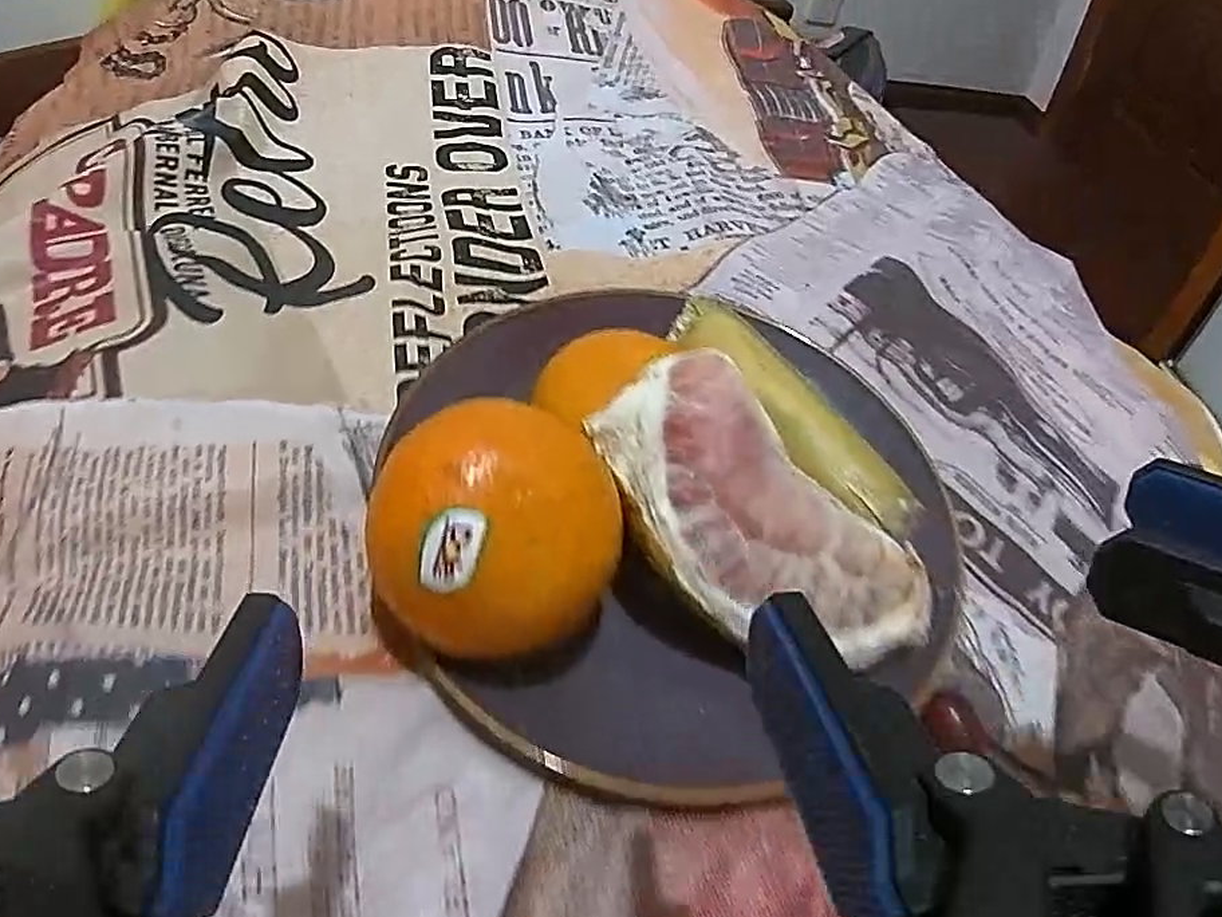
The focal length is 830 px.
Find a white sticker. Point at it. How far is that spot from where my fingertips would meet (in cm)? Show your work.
Where the fingertips would meet: at (527, 612), depth ~ 13.1 cm
White sticker: at (448, 558), depth ~ 18.6 cm
Forward = object depth - fingertip depth = 18.6 - 13.1 = 5.5 cm
Right of the fingertips ~ -1.8 cm
Down from the fingertips ~ 0.2 cm
Distance = sqrt(forward**2 + right**2 + down**2) = sqrt(5.5**2 + (-1.8)**2 + 0.2**2) = 5.8 cm
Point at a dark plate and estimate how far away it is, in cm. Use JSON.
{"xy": [642, 708], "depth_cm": 21.4}
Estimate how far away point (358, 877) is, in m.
0.17
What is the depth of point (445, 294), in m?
0.34
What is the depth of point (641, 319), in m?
0.31
